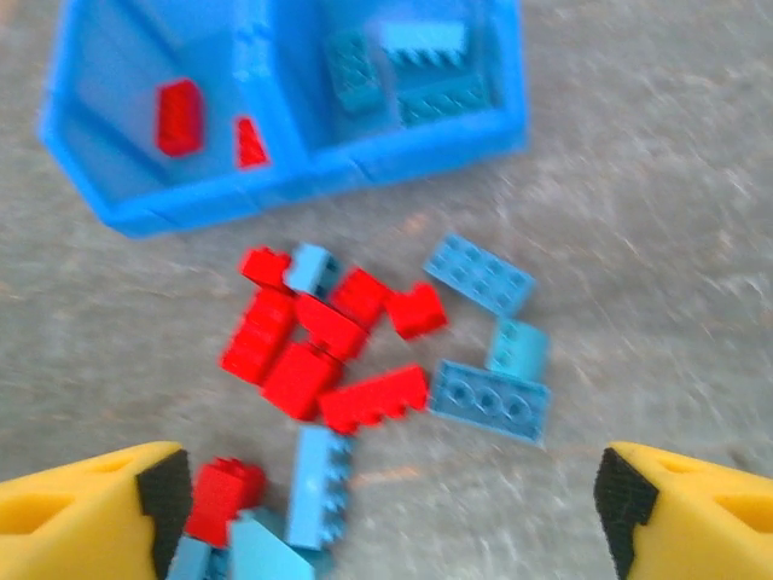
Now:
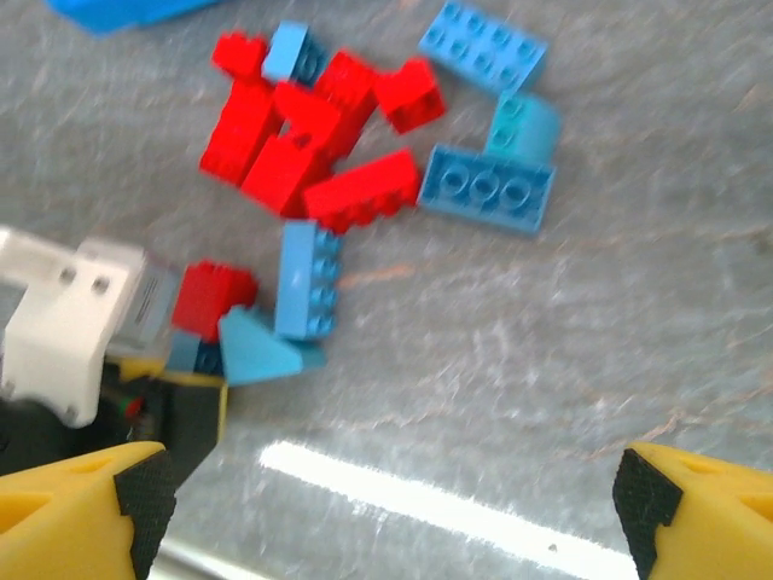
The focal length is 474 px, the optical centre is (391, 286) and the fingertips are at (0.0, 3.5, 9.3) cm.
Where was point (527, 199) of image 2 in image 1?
[526, 414]
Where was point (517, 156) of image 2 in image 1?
[516, 376]
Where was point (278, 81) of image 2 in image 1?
[299, 292]
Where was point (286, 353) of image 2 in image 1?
[296, 561]
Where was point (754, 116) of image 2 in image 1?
[710, 341]
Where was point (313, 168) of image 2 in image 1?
[329, 375]
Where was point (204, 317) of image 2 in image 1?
[215, 520]
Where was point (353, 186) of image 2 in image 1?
[367, 396]
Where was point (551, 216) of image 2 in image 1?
[547, 426]
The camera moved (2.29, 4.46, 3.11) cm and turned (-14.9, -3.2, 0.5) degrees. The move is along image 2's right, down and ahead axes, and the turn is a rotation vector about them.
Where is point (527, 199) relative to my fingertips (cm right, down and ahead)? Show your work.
Match in image 1: (526, 414)
Lens distortion: small
With the camera's turn undone = (526, 414) rotated by (14.9, 3.2, -0.5) degrees = (551, 288)
Parallax in y = 288 - 199 = 89 px
Pixels from centre = 288 - 286 = 2 px
Depth = (focal length · move down - pixels from centre · move ahead) / parallax = (474 · 4.46 - 2 · 3.11) / 89 = (2114.04 - 6.22) / 89 = 2107.82 / 89 = 23.7 cm
Right of the camera = (x - centre x) · depth / focal length = (527 - 391) · 23.7 / 474 = 6.8 cm
Down from the camera = (y - centre y) · depth / focal length = (199 - 286) · 23.7 / 474 = -4.4 cm
Offset = (right, down, depth) - fingertips = (6.8, -4.4, 23.7) - (0.0, 3.5, 9.3) = (6.8, -7.9, 14.4) cm
Would closing now pinch that exact spot? no
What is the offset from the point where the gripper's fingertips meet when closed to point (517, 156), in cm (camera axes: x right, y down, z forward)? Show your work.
Match in image 1: (516, 376)
Lens distortion: small
With the camera's turn undone = (516, 376) rotated by (14.9, 3.2, -0.5) degrees = (543, 251)
Parallax in y = 251 - 156 = 95 px
Pixels from centre = 251 - 286 = -35 px
Depth = (focal length · move down - pixels from centre · move ahead) / parallax = (474 · 4.46 - (-35) · 3.11) / 95 = (2114.04 - (-108.85)) / 95 = 2222.89 / 95 = 23.4 cm
Right of the camera = (x - centre x) · depth / focal length = (517 - 391) · 23.4 / 474 = 6.2 cm
Down from the camera = (y - centre y) · depth / focal length = (156 - 286) · 23.4 / 474 = -6.4 cm
Offset = (right, down, depth) - fingertips = (6.2, -6.4, 23.4) - (0.0, 3.5, 9.3) = (6.2, -9.9, 14.1) cm
Would closing now pinch that exact spot? no
